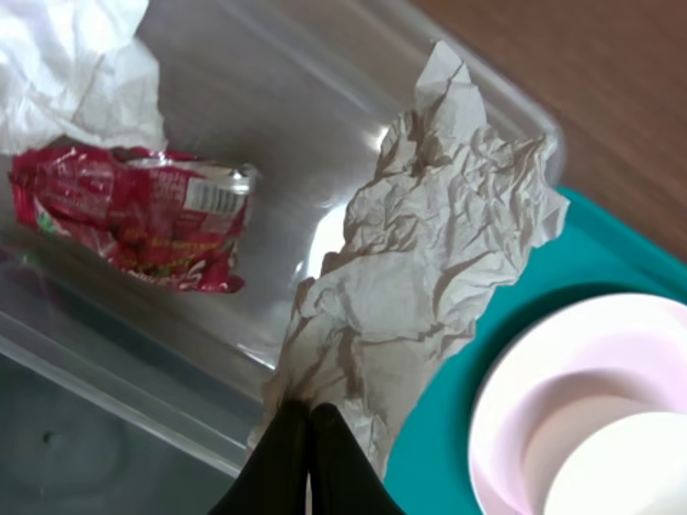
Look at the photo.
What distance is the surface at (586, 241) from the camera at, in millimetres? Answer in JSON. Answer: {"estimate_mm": 298}
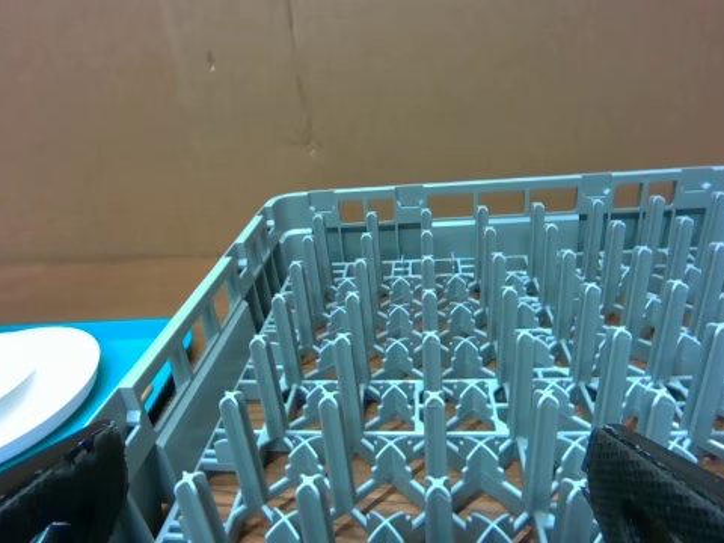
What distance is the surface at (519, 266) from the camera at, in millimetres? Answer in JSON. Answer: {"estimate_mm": 516}
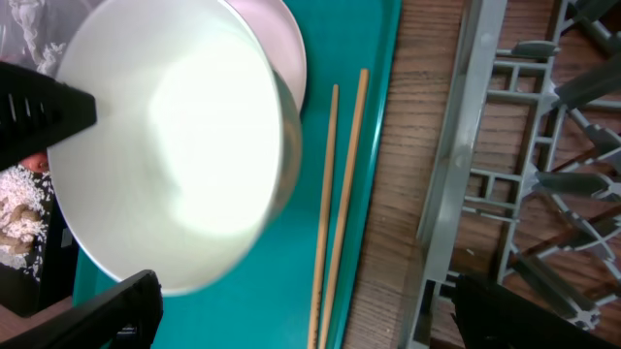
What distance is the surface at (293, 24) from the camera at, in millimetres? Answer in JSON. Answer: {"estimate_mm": 244}
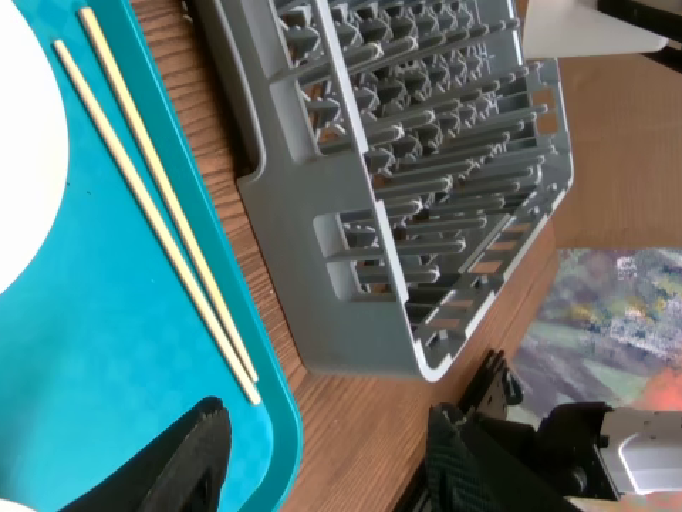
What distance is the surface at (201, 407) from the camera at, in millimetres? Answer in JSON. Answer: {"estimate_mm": 86}
